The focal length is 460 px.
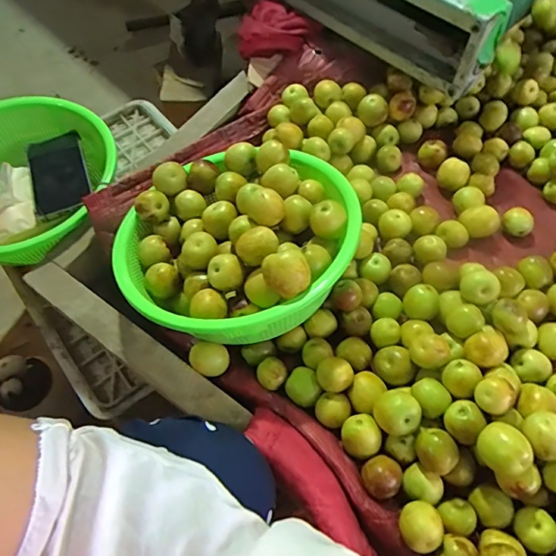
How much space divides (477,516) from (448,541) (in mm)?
46

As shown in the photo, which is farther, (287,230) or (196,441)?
(287,230)

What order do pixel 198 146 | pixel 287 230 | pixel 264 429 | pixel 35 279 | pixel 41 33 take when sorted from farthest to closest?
pixel 41 33, pixel 198 146, pixel 35 279, pixel 287 230, pixel 264 429

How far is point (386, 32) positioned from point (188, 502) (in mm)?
716

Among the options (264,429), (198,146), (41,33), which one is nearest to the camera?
(264,429)

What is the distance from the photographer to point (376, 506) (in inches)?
16.89

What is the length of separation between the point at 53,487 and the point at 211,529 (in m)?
0.096

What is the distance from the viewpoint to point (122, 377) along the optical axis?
1.914ft

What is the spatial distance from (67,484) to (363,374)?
0.300 m

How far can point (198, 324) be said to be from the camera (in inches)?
16.95

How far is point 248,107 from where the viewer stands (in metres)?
0.671

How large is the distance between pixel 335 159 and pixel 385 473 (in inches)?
15.83

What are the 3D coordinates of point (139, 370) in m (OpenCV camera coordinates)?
(-0.155, 0.103, 0.514)

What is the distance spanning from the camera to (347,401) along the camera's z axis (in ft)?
1.555

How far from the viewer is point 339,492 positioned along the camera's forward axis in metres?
0.434

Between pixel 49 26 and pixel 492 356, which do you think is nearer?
pixel 492 356

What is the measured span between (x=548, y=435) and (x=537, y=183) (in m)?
0.386

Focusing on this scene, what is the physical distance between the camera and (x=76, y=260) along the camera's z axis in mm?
575

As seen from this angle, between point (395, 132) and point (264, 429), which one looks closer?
point (264, 429)

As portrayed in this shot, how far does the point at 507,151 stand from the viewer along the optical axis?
0.646 m

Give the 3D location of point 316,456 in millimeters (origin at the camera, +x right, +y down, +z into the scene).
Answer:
(37, 171, 440)

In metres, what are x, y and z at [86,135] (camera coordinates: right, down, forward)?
(-0.292, -0.217, 0.702)

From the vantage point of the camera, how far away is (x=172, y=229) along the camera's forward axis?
545mm
